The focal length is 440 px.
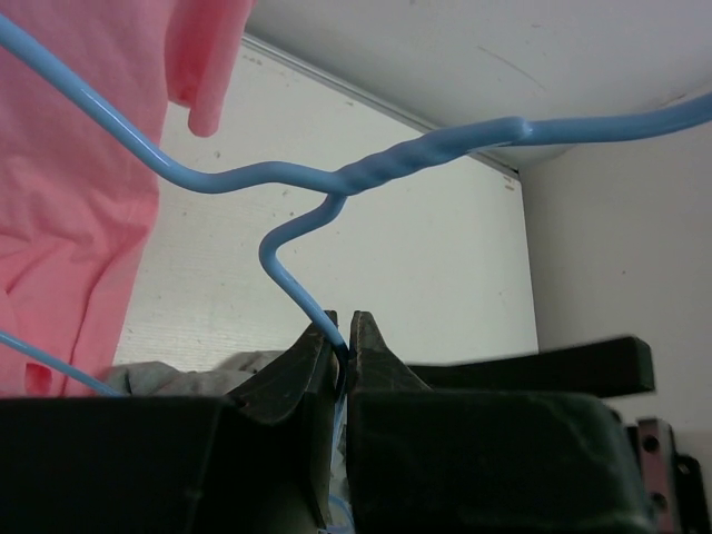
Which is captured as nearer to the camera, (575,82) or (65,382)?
(65,382)

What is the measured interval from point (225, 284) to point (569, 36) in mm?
586

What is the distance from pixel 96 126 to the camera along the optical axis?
29.2 cm

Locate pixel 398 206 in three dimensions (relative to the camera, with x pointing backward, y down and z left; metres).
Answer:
(-0.648, -0.099, -0.059)

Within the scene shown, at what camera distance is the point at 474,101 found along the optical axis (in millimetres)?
746

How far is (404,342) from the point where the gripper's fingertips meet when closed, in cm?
46.0

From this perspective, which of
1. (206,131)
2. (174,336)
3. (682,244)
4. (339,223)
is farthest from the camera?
(682,244)

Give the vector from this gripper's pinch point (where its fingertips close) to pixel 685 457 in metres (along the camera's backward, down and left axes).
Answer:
(-0.007, 0.051, -0.125)

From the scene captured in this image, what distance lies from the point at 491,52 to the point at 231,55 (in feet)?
1.63

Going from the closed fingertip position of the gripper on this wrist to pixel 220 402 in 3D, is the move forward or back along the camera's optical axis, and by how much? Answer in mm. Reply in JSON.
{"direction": "back", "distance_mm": 109}

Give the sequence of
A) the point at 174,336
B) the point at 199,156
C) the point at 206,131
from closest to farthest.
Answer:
the point at 206,131, the point at 174,336, the point at 199,156

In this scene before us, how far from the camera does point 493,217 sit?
0.80 metres

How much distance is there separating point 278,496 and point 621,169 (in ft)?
3.02

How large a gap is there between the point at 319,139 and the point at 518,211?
1.552 feet

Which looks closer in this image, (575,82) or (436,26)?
(436,26)

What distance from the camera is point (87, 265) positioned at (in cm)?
37.3

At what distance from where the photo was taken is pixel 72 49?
0.764 feet

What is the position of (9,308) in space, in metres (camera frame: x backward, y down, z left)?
(-0.327, 0.027, 0.266)

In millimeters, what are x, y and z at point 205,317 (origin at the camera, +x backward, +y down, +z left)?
(-437, 45, 155)

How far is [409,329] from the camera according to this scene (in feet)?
2.00

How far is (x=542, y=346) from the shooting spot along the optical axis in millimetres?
876

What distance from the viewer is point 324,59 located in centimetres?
63.2

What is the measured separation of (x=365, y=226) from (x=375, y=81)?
25.6 cm

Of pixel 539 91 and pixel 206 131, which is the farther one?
pixel 539 91

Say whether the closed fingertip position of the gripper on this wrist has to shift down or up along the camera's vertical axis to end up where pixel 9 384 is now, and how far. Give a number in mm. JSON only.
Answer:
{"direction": "down", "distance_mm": 58}

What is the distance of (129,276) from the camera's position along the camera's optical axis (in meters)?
0.39

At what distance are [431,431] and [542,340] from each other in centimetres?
93.0
